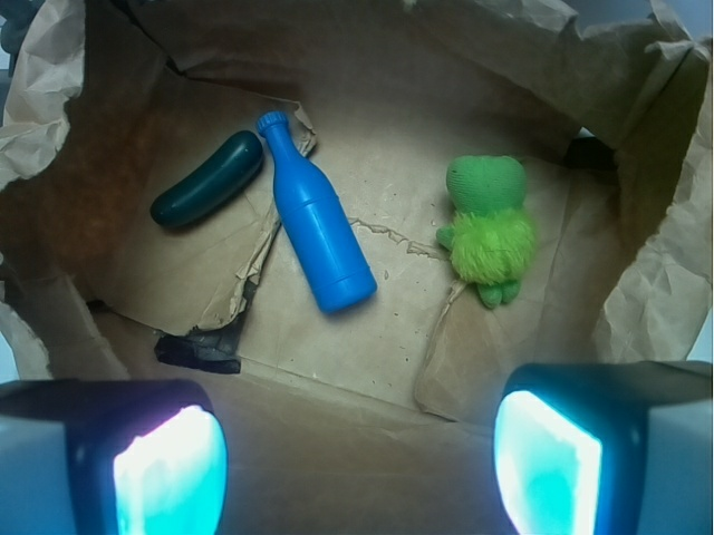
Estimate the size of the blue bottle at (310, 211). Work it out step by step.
Actual span: about 10.9 cm
Opposite edges: (267, 114), (352, 305)
Span in the image = sqrt((352 - 267)^2 + (305 - 114)^2) = 209 px
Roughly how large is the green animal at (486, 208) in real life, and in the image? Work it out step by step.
Actual span: about 7.7 cm
Opposite edges: (486, 156), (486, 307)
Span in the image = 307 - 156 = 151 px
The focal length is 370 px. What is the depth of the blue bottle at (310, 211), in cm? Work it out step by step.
Depth = focal length * actual span / span in the image = 370 * 10.9 / 209 = 19.3 cm
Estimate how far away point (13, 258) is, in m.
0.133
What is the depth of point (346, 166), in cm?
21.6
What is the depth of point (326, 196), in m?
0.189
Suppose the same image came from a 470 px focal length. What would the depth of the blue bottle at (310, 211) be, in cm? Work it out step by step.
Depth = focal length * actual span / span in the image = 470 * 10.9 / 209 = 24.5 cm
